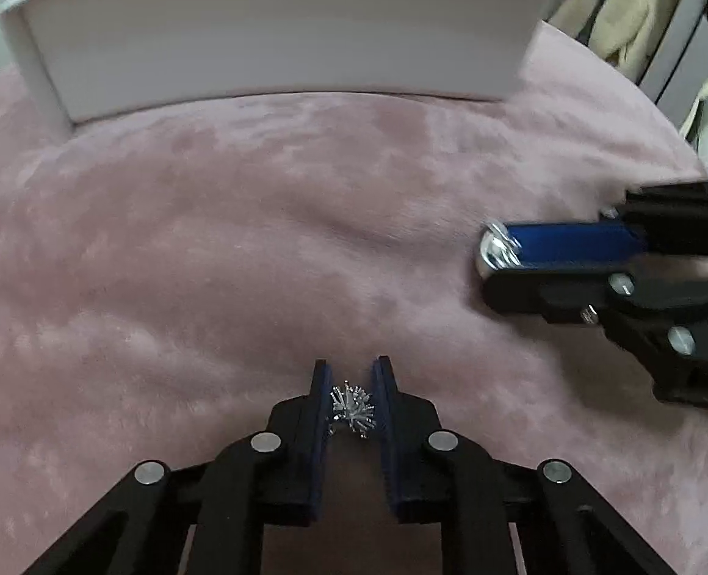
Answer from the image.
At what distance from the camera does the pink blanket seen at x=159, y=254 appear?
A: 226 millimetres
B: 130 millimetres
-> B
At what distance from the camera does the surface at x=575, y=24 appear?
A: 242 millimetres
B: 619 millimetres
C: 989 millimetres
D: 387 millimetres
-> C
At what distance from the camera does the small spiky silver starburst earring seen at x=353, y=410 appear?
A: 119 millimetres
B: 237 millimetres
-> A
